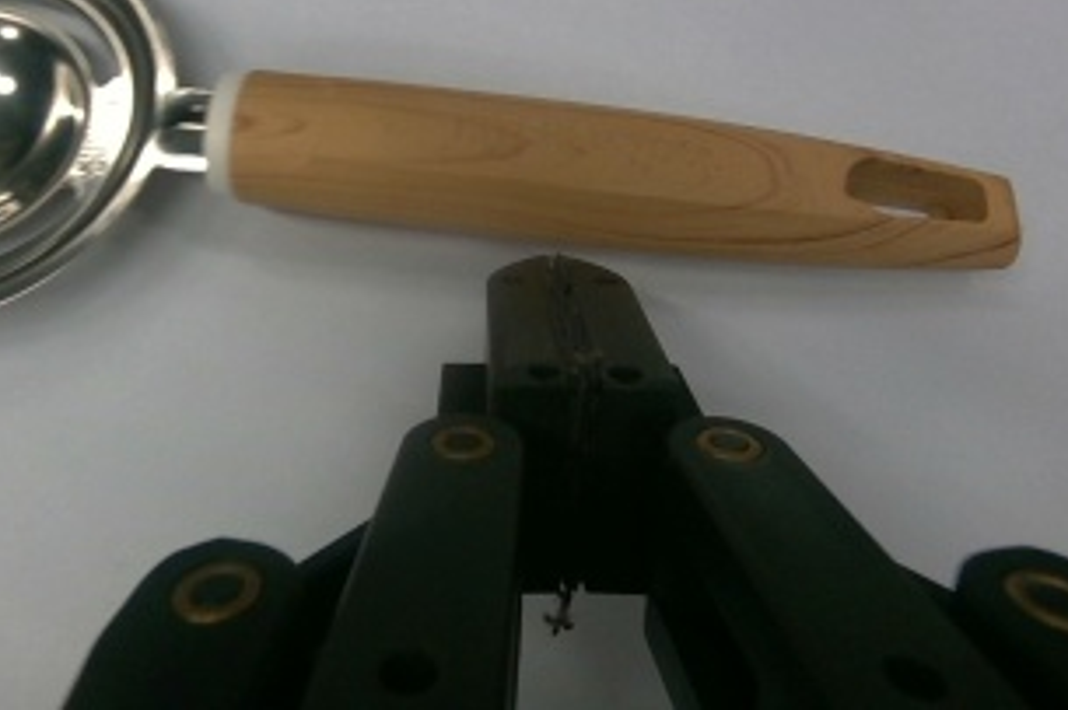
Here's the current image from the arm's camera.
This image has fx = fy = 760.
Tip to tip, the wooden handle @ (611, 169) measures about 14.3 centimetres.
